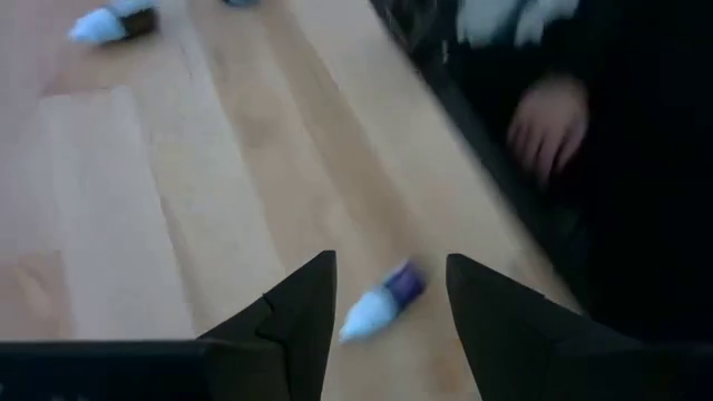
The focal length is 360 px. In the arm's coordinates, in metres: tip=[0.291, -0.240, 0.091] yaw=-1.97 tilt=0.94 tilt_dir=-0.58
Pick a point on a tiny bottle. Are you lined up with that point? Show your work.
Tiny bottle: pixel (380, 301)
Where the gripper would land if lowered straight down: (347, 322)
Error right in the image ≈ 0.014 m
Error up in the image ≈ 0.009 m
Image right, in the arm's axes = (cos(yaw), sin(yaw)) = (cos(-1.97), sin(-1.97)) = (-0.389, -0.921)
Image up, in the arm's axes = (-sin(yaw), cos(yaw)) = (0.921, -0.389)
Move = error right · image right + error up · image up = 0.014 · (-0.389, -0.921) + 0.009 · (0.921, -0.389) = (0.003, -0.016) m
Target = tip + move = (0.291, -0.240) + (0.003, -0.016) = (0.294, -0.256) m
Length of the move = √(0.003² + (-0.016)²) = 0.016 m
Lined up (within 0.02 m)? 0.016 < 0.02, so yes
